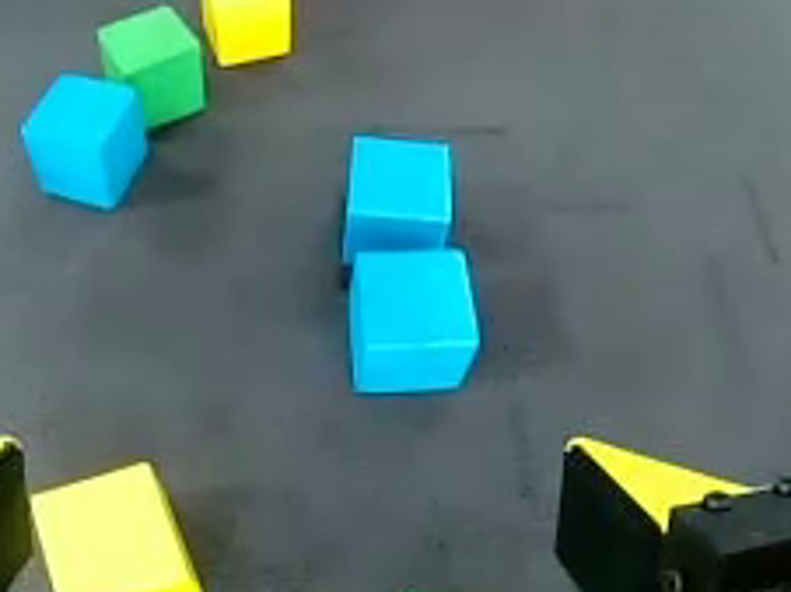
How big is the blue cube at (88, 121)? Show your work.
Physical span ≈ 3.9 cm
Endpoints: (69, 196), (100, 81)
Apparent span = sqrt((100 - 69)^2 + (196 - 81)^2) = 119 px
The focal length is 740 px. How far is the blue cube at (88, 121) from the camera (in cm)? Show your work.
Depth = focal length * physical span / apparent span = 740 * 3.9 / 119 = 24.3 cm
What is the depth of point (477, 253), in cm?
23.6
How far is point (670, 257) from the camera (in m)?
0.237
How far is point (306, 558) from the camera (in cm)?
17.2
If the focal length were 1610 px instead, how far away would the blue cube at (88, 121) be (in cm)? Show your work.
Depth = focal length * physical span / apparent span = 1610 * 3.9 / 119 = 52.8 cm
